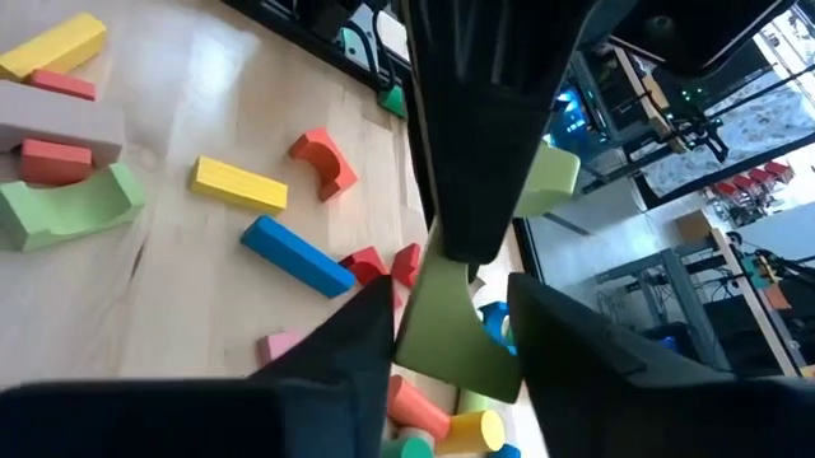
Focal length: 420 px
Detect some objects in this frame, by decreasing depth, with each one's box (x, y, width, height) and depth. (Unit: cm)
- red block: [392, 243, 28, 45], 40.8 cm
- red arch block: [289, 128, 69, 74], 38.3 cm
- red block: [340, 247, 47, 39], 36.3 cm
- yellow cylinder block: [436, 410, 70, 45], 32.8 cm
- blue rectangular block: [241, 215, 114, 83], 30.6 cm
- yellow rectangular block: [190, 156, 98, 59], 30.6 cm
- yellow rectangular block: [0, 13, 107, 68], 26.4 cm
- red block: [27, 69, 69, 32], 24.2 cm
- red block: [19, 139, 73, 47], 22.8 cm

